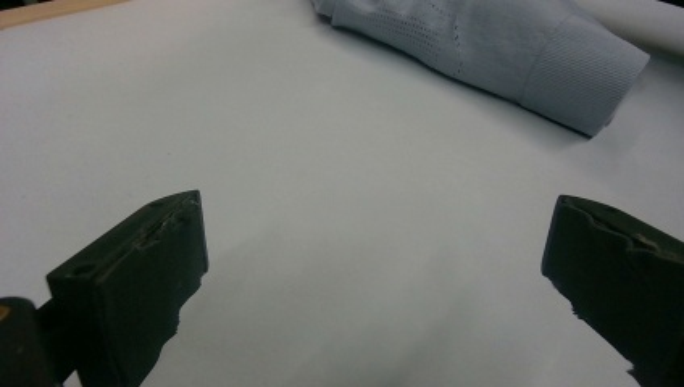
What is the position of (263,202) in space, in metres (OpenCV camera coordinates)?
(-0.040, 0.005, 0.184)

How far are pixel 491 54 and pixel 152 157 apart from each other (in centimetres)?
24.1

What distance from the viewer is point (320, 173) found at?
0.200 metres

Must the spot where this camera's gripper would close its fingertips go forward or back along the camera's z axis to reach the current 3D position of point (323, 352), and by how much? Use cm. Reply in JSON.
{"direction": "forward", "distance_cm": 2.3}

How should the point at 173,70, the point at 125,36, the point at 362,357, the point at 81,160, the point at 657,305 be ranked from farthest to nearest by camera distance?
the point at 125,36, the point at 173,70, the point at 81,160, the point at 362,357, the point at 657,305

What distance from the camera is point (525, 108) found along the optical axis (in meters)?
0.259

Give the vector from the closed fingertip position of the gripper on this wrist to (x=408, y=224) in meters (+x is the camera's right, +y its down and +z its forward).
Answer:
(0.024, 0.010, 0.067)

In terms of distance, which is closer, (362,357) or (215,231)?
(362,357)

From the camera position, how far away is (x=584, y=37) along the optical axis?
23.7 centimetres

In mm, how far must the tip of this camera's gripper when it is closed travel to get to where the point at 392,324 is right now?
59

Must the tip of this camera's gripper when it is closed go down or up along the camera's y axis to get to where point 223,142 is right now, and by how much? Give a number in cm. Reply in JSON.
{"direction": "up", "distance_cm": 3.7}

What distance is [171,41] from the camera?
0.292m

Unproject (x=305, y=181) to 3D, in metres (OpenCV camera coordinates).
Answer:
(-0.019, -0.006, 0.196)

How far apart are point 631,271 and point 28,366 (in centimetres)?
10.2

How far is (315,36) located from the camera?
31.2 cm

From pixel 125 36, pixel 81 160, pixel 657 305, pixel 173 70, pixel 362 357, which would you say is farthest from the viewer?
pixel 125 36

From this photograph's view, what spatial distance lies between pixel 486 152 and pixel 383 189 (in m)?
0.078

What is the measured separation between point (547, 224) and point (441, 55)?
0.514 feet

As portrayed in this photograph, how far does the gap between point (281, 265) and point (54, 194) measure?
0.411ft

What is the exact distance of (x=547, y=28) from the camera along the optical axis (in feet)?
0.809

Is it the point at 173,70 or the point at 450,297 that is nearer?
the point at 450,297

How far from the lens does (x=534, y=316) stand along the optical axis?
0.493 ft

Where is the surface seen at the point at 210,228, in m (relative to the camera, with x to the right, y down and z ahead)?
(-0.064, 0.017, 0.171)

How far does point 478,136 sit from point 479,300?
121 millimetres

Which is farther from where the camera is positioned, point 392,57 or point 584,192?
point 392,57

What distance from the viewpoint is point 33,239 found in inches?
6.26

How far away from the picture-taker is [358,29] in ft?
1.017
